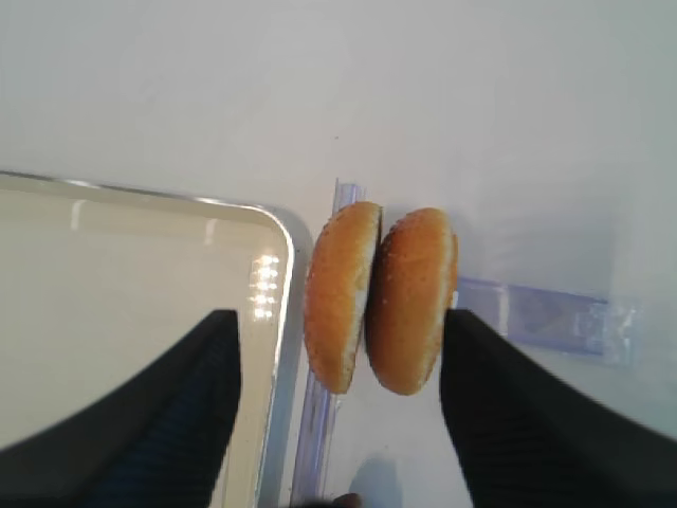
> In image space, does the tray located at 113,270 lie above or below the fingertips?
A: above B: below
A
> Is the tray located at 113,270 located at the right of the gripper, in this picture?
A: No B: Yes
A
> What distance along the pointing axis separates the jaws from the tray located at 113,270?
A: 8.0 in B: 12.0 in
A
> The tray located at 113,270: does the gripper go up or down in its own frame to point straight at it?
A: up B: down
B
